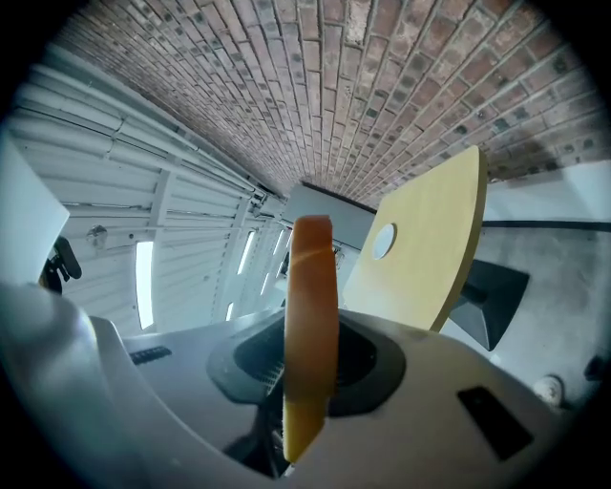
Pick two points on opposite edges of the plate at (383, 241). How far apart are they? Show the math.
Physical span ≈ 15.3 cm
Opposite edges: (376, 259), (391, 223)
Span in the image = √((391 - 376)² + (259 - 223)²) = 39 px
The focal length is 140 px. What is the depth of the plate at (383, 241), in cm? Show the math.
Depth = focal length · physical span / span in the image = 140 · 15.3 / 39 = 54.9 cm
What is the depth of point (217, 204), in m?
2.477
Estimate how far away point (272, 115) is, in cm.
63.9
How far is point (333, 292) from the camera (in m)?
0.073
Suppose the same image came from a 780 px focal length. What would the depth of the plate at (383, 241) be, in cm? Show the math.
Depth = focal length · physical span / span in the image = 780 · 15.3 / 39 = 306.0 cm
